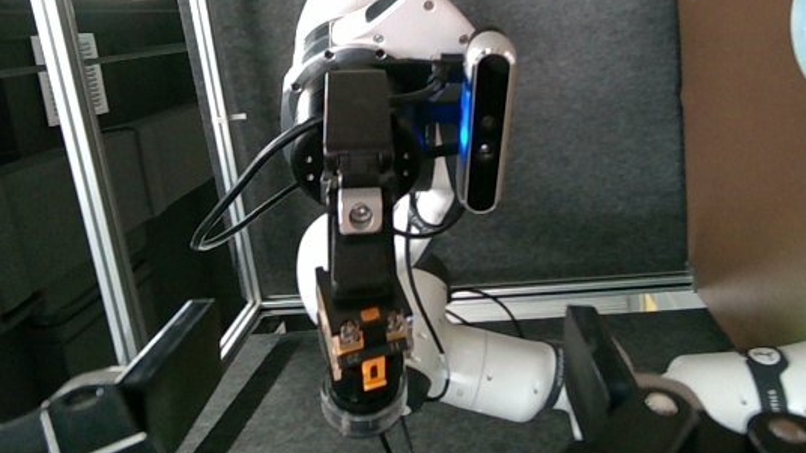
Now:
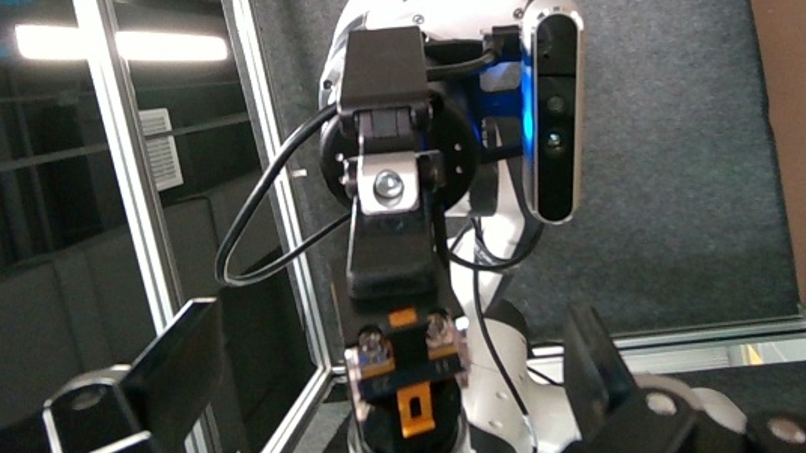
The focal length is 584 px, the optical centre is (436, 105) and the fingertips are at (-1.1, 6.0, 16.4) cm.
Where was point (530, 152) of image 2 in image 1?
[464, 157]
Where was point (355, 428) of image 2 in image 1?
[328, 381]
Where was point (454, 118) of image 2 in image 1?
[405, 133]
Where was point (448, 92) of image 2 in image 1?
[401, 112]
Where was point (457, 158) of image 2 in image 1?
[405, 165]
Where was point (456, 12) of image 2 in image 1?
[412, 36]
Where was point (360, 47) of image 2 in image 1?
[339, 93]
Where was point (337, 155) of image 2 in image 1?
[307, 158]
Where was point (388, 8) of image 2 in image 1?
[353, 26]
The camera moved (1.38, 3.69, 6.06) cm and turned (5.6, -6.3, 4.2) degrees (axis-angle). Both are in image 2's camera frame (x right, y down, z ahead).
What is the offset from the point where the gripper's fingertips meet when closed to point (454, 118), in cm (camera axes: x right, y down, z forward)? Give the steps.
Match in image 1: (405, 133)
Lens distortion: small
Without the rotation = (405, 133) rotated by (-5.6, 6.3, -4.2) degrees = (474, 191)
Parallax in y = 191 - 118 = 73 px
Pixels from centre = 191 - 105 = 86 px
Depth = (focal length * move down - pixels from centre * move ahead) / parallax = (584 * 3.69 - 86 * 6.06) / 73 = (2154.96 - 521.16) / 73 = 1633.8 / 73 = 22.4 cm
Right of the camera = (x - centre x) * depth / focal length = (454 - 436) * 22.4 / 584 = 0.7 cm
Down from the camera = (y - centre y) * depth / focal length = (118 - 105) * 22.4 / 584 = 0.5 cm
Offset = (right, down, depth) - fingertips = (0.7, 0.5, 22.4) - (-1.1, 6.0, 16.4) = (1.8, -5.5, 6.0) cm
Between the fingers? no
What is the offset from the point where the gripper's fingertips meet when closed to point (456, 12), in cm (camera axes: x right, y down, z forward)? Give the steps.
Match in image 1: (412, 36)
Lens distortion: small
Without the rotation = (412, 36) rotated by (-5.6, 6.3, -4.2) degrees = (473, 93)
Parallax in y = 93 - 12 = 81 px
Pixels from centre = 93 - 105 = -12 px
Depth = (focal length * move down - pixels from centre * move ahead) / parallax = (584 * 3.69 - (-12) * 6.06) / 81 = (2154.96 - (-72.72)) / 81 = 2227.68 / 81 = 27.5 cm
Right of the camera = (x - centre x) * depth / focal length = (456 - 436) * 27.5 / 584 = 0.9 cm
Down from the camera = (y - centre y) * depth / focal length = (12 - 105) * 27.5 / 584 = -4.4 cm
Offset = (right, down, depth) - fingertips = (0.9, -4.4, 27.5) - (-1.1, 6.0, 16.4) = (2.0, -10.4, 11.1) cm
Between the fingers? no
